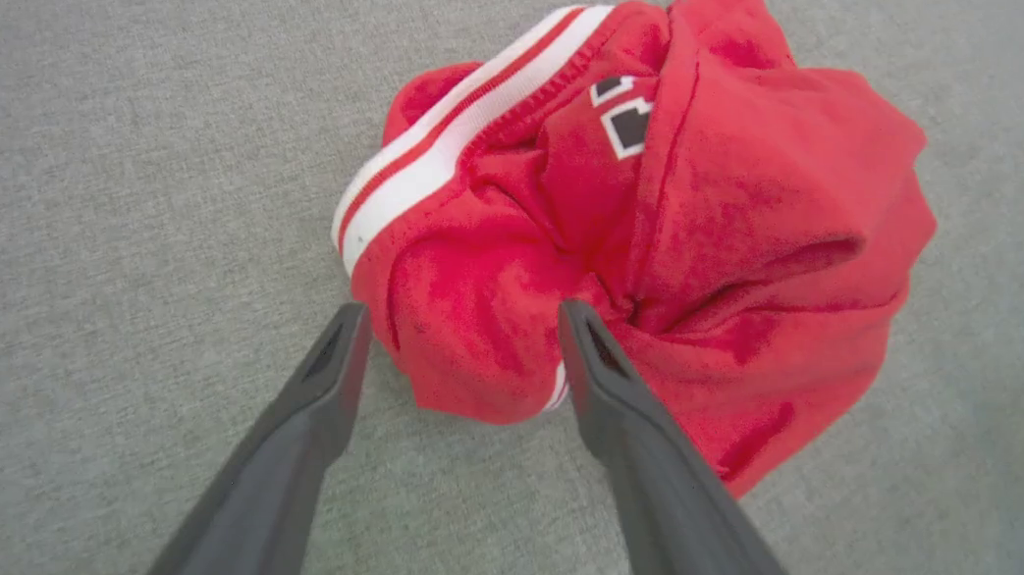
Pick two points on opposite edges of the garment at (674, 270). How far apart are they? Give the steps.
Real size ~ 15.9 cm
Edges: (454, 65), (834, 418)
Size in pixels = sqrt((834 - 454)**2 + (418 - 65)**2) = 519 px
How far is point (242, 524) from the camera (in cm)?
6.1
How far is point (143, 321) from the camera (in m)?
0.143
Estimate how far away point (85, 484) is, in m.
0.127
